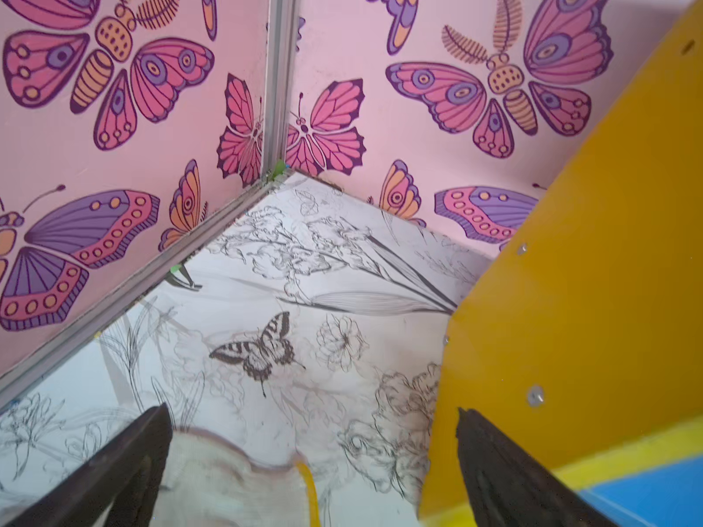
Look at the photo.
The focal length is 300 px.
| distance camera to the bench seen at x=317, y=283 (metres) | 0.373 |
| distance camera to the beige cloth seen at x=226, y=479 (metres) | 0.209 |
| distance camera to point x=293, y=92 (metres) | 0.495 |
